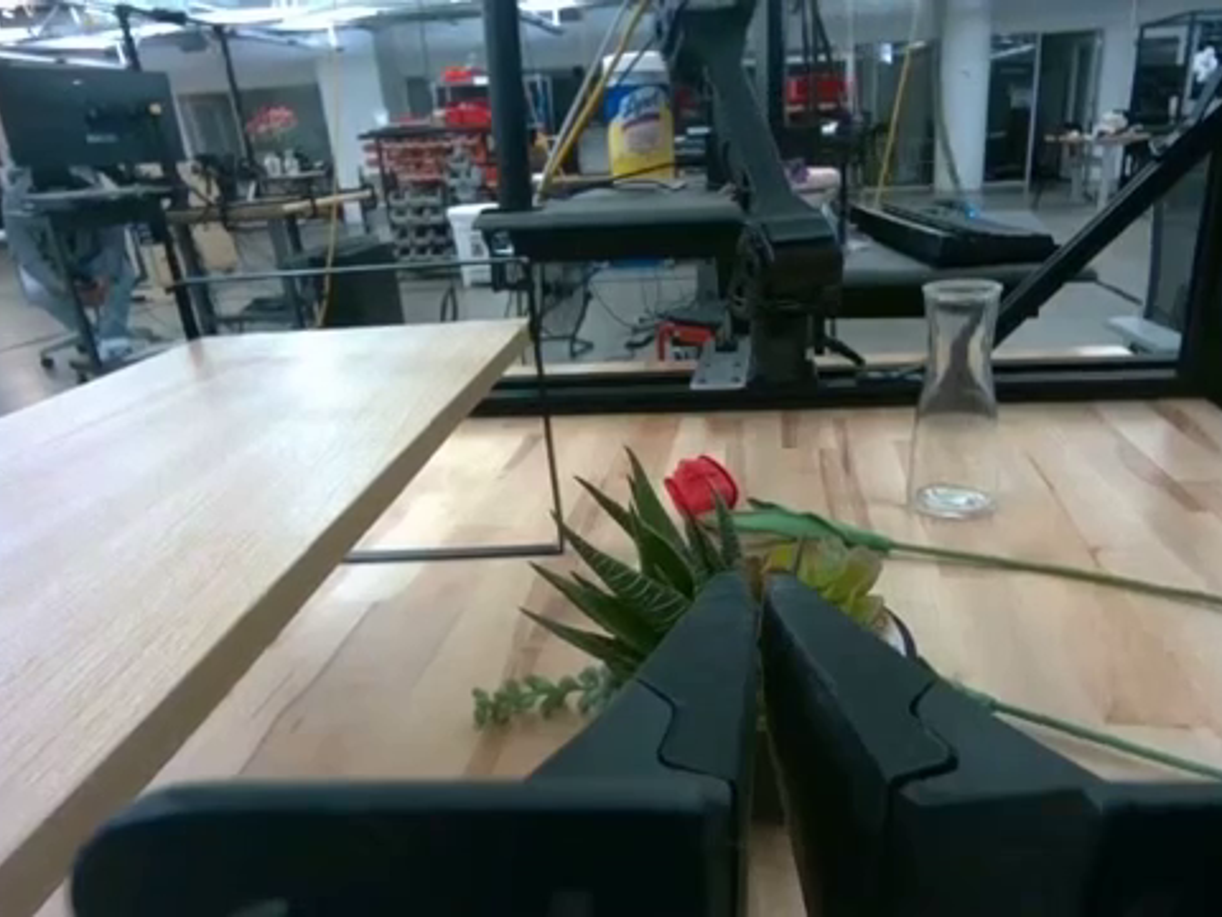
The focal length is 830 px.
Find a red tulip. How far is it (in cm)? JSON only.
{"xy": [688, 492], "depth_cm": 55.4}
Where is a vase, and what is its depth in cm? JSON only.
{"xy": [955, 424], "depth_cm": 52.8}
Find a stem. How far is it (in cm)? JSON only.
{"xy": [994, 561], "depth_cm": 49.3}
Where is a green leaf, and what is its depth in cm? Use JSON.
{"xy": [614, 615], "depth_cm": 30.1}
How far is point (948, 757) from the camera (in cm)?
6.1
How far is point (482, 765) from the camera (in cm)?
37.1
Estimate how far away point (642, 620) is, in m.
0.30
